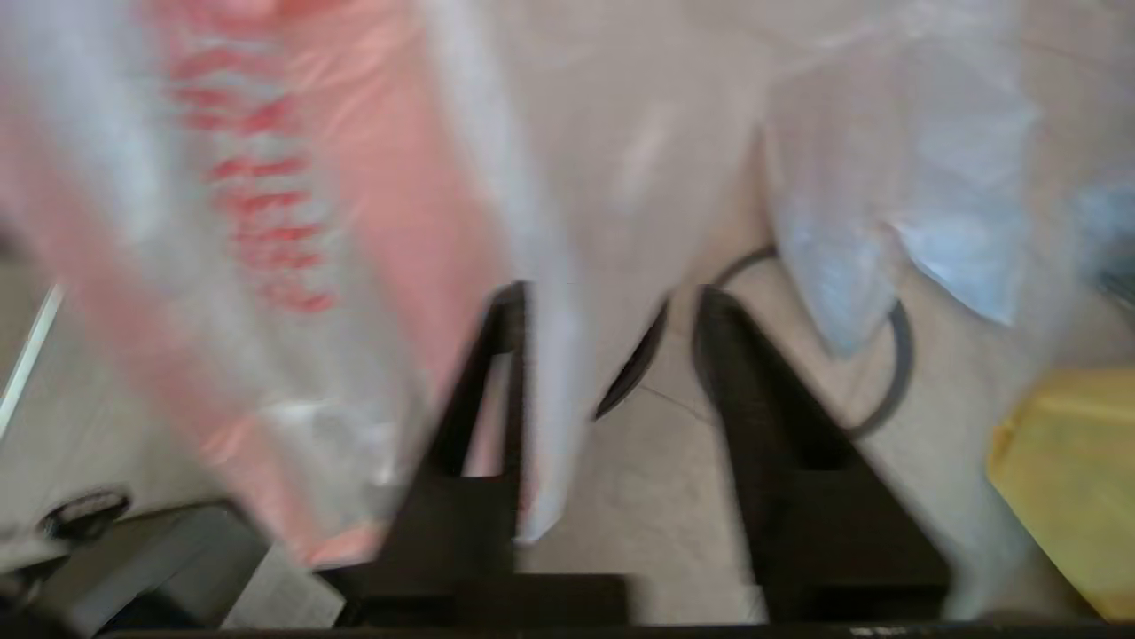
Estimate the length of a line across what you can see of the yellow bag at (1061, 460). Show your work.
True span ≈ 20.0 cm
Edge pixels: (1061, 372), (1061, 571)
Span in pixels = 571 − 372 = 199 px
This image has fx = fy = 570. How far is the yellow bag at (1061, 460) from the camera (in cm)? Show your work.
Depth = focal length × true span / span in pixels = 570 × 20.0 / 199 = 57.3 cm
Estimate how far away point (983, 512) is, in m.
0.649
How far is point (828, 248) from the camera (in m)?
0.615
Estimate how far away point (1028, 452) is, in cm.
60.1
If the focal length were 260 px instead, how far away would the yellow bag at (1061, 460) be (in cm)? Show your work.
Depth = focal length × true span / span in pixels = 260 × 20.0 / 199 = 26.1 cm
